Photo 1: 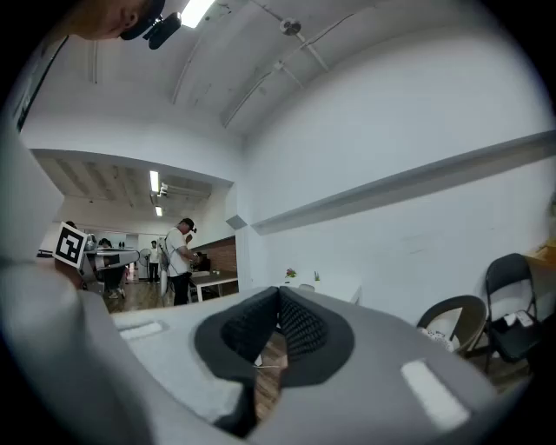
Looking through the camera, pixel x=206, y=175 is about 1.65 m away.
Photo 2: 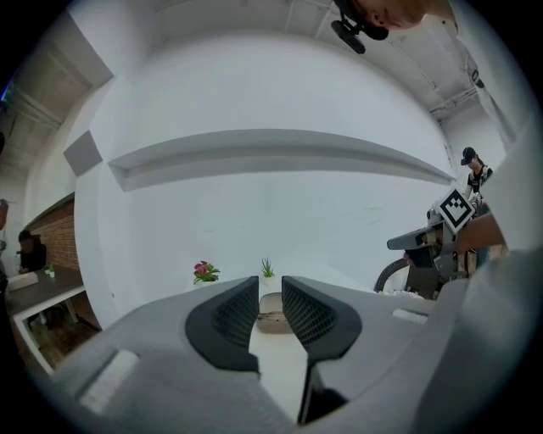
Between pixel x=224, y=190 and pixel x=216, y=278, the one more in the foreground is pixel x=216, y=278.
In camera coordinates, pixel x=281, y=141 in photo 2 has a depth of 0.66 m.
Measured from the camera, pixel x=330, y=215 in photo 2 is 0.74 m away.
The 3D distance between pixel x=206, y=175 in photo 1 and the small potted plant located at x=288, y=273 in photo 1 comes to 1.68 m.
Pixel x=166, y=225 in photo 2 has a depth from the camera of 0.59 m.
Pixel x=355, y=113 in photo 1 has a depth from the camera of 0.87 m.
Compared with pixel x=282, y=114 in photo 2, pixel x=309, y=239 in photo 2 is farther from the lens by 0.16 m.
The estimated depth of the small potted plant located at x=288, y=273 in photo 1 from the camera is 1.32 m.
